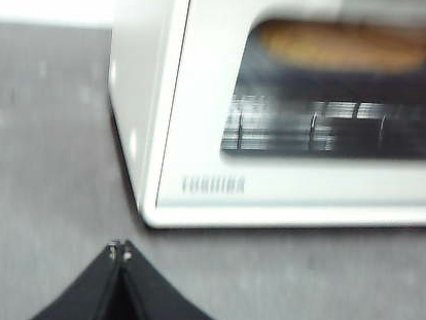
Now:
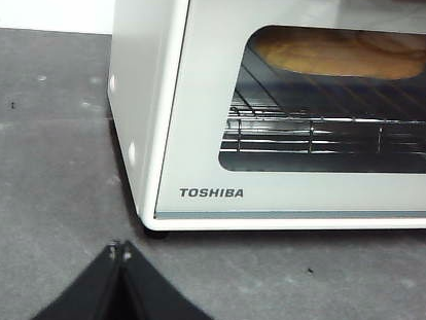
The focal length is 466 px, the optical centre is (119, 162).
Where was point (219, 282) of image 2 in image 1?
[220, 276]
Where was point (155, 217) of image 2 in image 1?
[156, 210]
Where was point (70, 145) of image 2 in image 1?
[71, 138]
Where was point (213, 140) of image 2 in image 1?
[214, 133]
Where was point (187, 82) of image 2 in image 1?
[189, 76]
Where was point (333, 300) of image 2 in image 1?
[334, 295]
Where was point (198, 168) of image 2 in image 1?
[199, 161]
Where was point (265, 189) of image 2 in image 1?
[267, 184]
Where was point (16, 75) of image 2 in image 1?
[17, 67]
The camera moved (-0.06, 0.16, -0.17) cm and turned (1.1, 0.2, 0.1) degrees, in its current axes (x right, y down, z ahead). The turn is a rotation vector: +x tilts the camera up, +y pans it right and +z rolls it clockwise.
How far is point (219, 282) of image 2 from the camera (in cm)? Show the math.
Match in image 1: (220, 276)
Lens distortion: small
With the camera's turn undone = (220, 276) rotated by (-1.1, -0.2, -0.1) degrees = (219, 285)
Disparity in y = 285 - 282 = 3 px, too small to triangulate
Estimated depth: about 29.7 cm
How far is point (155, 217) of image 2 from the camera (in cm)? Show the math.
Match in image 1: (156, 210)
Lens distortion: small
With the camera's turn undone = (156, 210) rotated by (-1.1, -0.2, -0.1) degrees = (155, 219)
Disparity in y = 219 - 217 = 2 px, too small to triangulate
Estimated depth: about 29.3 cm
